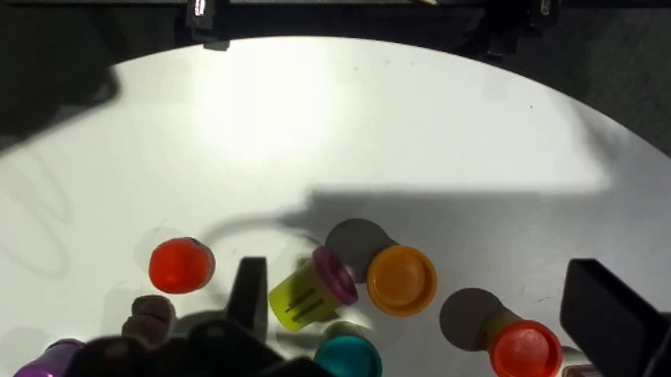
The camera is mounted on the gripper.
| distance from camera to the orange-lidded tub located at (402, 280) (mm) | 405 |
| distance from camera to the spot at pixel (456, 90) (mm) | 441 |
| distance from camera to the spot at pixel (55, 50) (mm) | 1180 |
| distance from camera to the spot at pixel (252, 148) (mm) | 441 |
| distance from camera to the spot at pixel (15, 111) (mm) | 430 |
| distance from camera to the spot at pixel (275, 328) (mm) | 457 |
